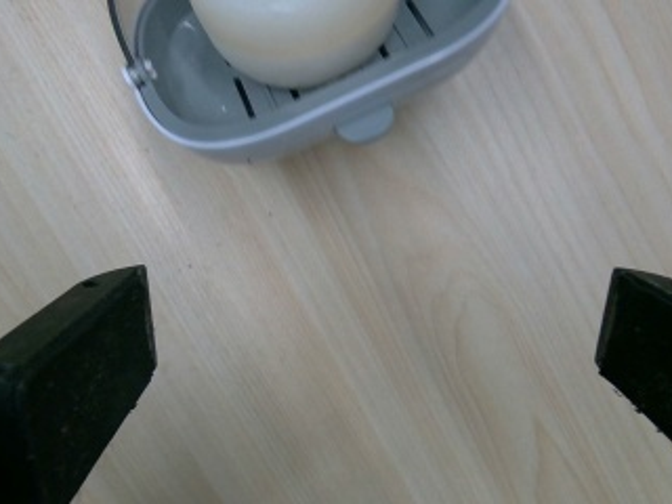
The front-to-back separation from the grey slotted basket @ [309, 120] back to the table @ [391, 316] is 7.7 centimeters.
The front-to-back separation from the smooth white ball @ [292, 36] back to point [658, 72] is 6.9 centimeters.
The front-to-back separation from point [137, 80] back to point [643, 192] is 6.2 centimeters.
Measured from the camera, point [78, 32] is 19.4 centimeters away.
